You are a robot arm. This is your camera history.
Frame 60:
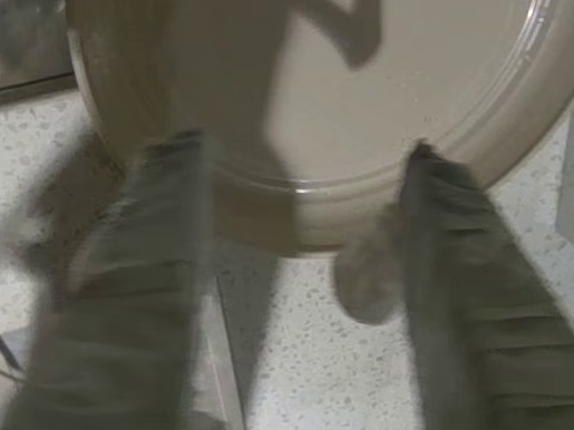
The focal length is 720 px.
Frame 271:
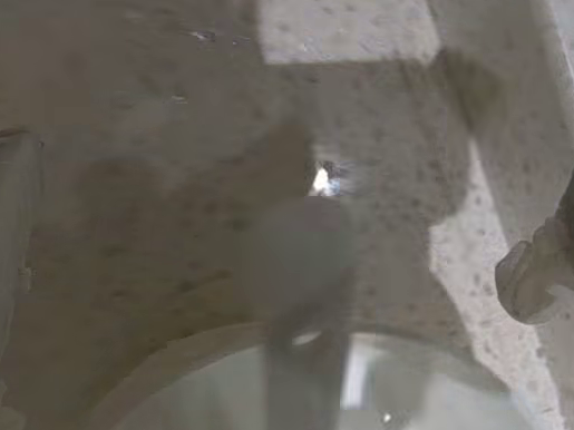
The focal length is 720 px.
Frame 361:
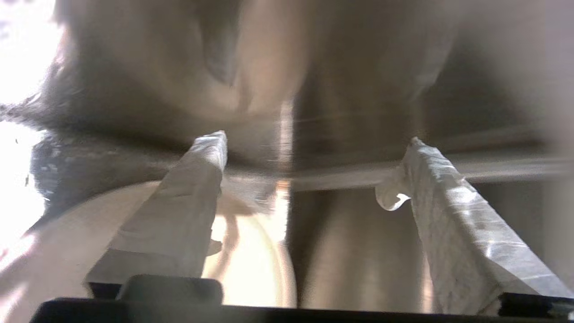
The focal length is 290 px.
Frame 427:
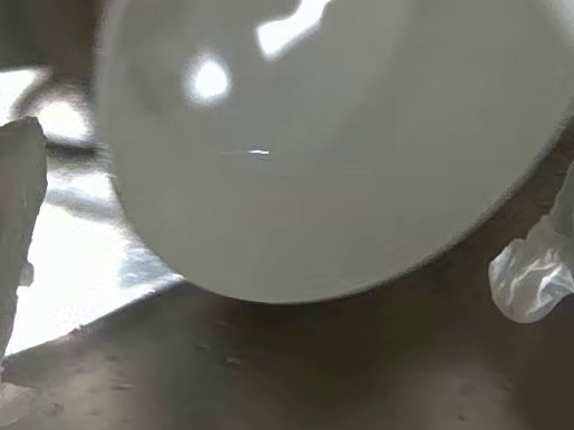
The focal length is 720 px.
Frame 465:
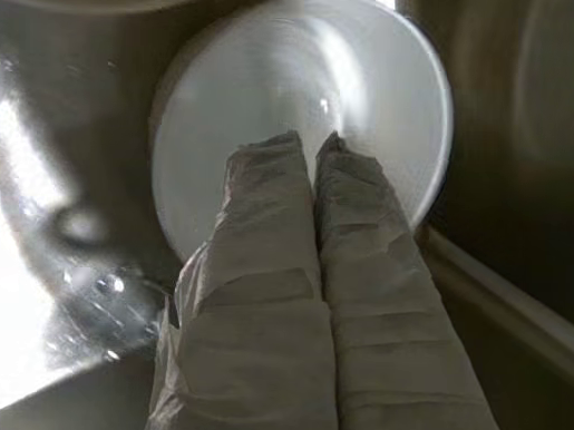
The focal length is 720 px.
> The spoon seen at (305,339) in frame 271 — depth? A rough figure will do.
18 cm
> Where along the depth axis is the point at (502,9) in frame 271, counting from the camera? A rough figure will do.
16 cm
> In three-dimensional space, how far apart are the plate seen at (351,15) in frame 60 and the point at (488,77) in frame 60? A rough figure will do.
7 cm
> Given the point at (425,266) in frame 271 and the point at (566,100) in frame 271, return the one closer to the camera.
the point at (566,100) in frame 271
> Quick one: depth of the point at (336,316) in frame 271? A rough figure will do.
18 cm
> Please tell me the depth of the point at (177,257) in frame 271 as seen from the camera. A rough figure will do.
17 cm
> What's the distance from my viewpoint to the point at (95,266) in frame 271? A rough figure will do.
16 cm
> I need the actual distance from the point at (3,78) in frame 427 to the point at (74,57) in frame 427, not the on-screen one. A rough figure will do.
2 cm
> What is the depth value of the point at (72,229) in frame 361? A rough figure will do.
17 cm
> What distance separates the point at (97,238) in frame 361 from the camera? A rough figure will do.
18 cm
